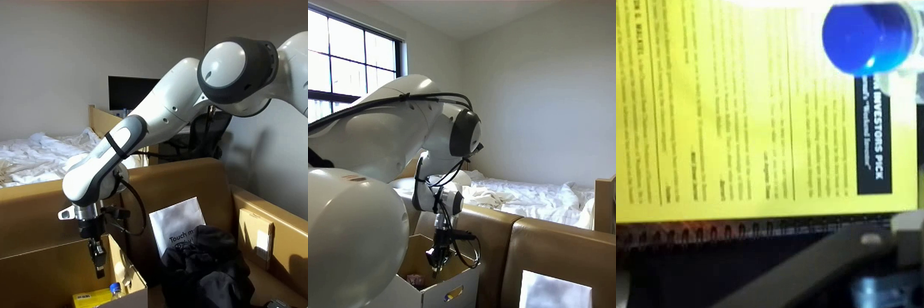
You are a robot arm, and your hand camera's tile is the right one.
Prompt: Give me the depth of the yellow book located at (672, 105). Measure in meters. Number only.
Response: 0.308

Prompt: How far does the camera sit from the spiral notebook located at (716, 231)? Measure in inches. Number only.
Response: 13.5

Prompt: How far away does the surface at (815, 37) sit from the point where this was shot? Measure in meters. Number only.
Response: 0.293

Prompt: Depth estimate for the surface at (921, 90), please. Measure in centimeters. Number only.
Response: 22.4

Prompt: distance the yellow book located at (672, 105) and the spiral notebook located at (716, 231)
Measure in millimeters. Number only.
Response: 84

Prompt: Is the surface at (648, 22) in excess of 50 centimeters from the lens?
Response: No.

